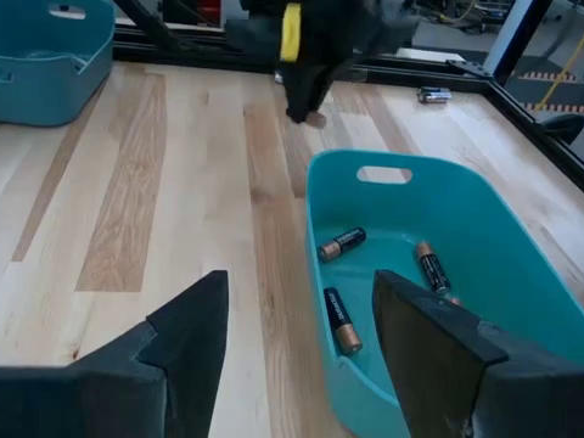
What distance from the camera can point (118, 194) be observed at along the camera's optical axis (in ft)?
1.15

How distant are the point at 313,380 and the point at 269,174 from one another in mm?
219

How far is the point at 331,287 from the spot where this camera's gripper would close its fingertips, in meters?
0.19

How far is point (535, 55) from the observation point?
3512 millimetres

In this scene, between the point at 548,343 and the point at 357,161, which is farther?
the point at 357,161

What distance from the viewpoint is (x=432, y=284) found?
328 mm

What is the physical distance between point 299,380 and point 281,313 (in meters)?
0.05

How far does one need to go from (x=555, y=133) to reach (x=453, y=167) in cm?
32.6

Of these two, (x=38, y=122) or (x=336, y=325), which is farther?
(x=38, y=122)

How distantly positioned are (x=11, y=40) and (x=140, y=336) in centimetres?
59.2

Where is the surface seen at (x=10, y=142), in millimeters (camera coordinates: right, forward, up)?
(-284, 374, 77)

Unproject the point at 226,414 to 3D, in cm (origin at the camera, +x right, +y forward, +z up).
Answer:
(-3.9, 23.0, -11.6)

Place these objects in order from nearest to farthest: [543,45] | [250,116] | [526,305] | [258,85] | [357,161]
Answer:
[526,305] < [357,161] < [250,116] < [258,85] < [543,45]

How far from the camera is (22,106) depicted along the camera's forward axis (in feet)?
1.25

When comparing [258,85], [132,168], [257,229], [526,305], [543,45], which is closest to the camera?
[526,305]

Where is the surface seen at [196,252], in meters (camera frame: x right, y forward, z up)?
(-0.078, 0.317, -0.027)

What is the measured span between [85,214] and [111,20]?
309 millimetres

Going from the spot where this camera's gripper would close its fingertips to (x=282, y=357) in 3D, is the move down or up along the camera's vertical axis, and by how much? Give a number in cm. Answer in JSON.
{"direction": "down", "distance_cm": 7.4}

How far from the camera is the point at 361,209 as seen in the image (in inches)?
13.93

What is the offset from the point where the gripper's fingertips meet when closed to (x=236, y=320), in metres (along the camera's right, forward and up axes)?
(-0.041, 0.169, -0.053)

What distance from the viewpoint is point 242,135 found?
1.503ft

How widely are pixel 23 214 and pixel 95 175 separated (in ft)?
0.24

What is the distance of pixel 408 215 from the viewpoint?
35.9 centimetres

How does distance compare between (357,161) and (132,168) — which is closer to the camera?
(357,161)

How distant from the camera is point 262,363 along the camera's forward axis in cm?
25.9

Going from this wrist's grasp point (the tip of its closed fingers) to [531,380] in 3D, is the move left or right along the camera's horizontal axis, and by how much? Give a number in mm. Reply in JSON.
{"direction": "right", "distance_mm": 30}

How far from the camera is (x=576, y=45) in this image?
3.87 metres
